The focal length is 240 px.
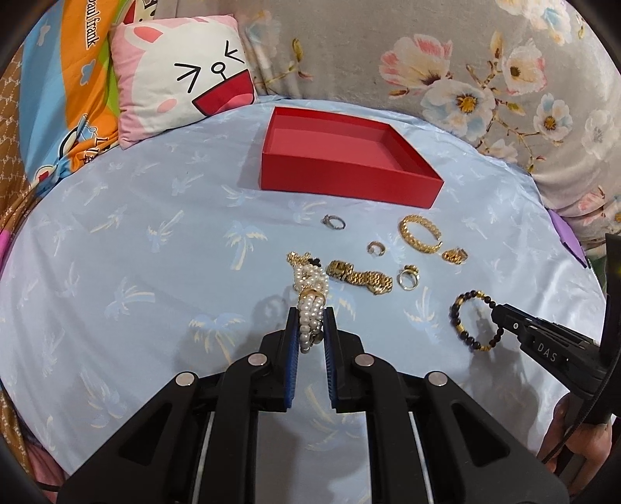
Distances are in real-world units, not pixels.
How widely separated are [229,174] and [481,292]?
339 millimetres

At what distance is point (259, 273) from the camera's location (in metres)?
0.20

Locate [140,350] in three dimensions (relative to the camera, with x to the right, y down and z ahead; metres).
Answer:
(-0.124, 0.072, 0.131)

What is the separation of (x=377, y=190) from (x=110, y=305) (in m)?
0.32

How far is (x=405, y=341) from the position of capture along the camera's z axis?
17.3 centimetres

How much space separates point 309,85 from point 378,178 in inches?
18.18

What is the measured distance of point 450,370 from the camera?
0.16m

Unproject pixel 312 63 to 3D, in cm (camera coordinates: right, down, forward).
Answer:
(0.5, -49.7, 48.5)

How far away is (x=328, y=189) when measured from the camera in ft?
0.94

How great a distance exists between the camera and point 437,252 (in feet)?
0.83

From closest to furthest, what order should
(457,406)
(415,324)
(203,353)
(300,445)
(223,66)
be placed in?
(457,406), (300,445), (203,353), (415,324), (223,66)

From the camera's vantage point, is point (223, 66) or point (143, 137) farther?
point (223, 66)

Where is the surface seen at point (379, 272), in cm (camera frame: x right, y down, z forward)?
(6.5, 1.9, 21.9)

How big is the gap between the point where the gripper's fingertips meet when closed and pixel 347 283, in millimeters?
82

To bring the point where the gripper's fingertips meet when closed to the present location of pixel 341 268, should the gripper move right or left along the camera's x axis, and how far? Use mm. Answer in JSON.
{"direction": "right", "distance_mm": 27}

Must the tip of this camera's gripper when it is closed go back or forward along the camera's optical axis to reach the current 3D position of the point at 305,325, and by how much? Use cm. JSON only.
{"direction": "back", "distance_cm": 2.5}

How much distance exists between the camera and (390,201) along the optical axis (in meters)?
0.30

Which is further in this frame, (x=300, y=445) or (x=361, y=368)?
(x=300, y=445)

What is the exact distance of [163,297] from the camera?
0.539ft

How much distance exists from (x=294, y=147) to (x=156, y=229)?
261 millimetres

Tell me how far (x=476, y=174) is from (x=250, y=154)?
1.647 ft

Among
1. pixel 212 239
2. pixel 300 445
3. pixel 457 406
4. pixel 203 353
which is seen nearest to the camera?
pixel 457 406

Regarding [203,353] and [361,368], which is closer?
[361,368]

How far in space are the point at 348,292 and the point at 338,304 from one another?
16 millimetres

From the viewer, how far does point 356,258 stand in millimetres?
227

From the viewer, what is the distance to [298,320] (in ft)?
0.34

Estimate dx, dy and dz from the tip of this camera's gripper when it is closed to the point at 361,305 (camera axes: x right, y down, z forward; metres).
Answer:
(0.043, 0.010, 0.061)
